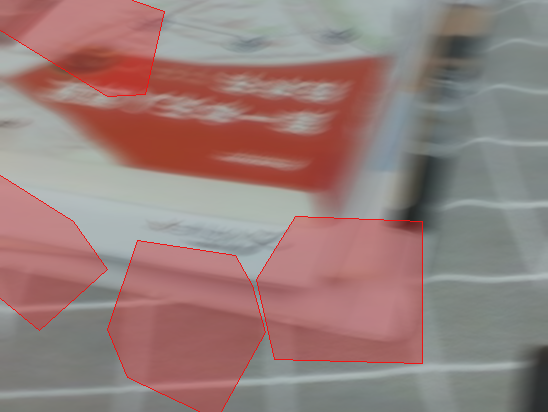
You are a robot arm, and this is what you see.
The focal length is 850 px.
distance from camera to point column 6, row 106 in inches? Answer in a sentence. The camera is separated from point column 6, row 106 by 14.2 in.
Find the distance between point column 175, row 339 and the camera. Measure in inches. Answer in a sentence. Along the camera's viewing axis, point column 175, row 339 is 11.6 in out.
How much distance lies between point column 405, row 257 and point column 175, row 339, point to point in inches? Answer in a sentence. The actual distance between point column 405, row 257 and point column 175, row 339 is close to 3.5 in.
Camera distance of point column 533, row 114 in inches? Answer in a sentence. The picture puts point column 533, row 114 at a depth of 15.3 in.
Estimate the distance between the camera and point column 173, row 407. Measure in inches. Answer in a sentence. Point column 173, row 407 is at a depth of 10.7 in.
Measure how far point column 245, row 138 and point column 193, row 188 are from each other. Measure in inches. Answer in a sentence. As the crow flies, point column 245, row 138 to point column 193, row 188 is 1.2 in.
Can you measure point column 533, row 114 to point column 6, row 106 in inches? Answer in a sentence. The vector from point column 533, row 114 to point column 6, row 106 has a length of 9.1 in.
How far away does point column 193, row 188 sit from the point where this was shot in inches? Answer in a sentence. The camera depth at point column 193, row 188 is 12.4 in.
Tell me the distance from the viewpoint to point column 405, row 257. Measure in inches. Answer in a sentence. The depth of point column 405, row 257 is 12.4 in.
